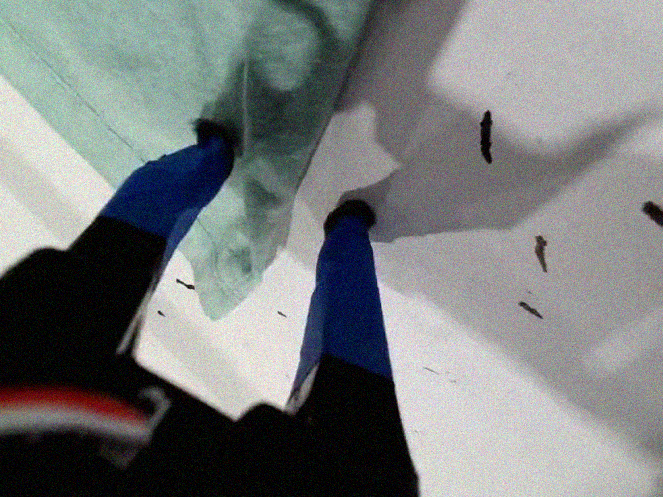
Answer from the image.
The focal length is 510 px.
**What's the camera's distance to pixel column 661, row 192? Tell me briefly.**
Roughly 11.0 centimeters from the viewpoint.

